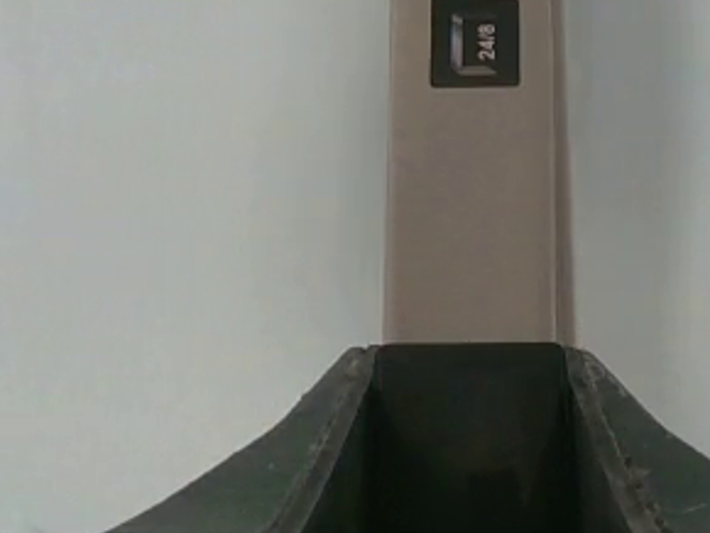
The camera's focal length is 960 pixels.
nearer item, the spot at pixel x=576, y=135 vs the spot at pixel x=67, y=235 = The spot at pixel x=576, y=135.
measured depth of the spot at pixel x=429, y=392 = 12.6 cm.
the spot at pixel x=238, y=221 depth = 28.6 cm.
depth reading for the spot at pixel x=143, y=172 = 30.0 cm.
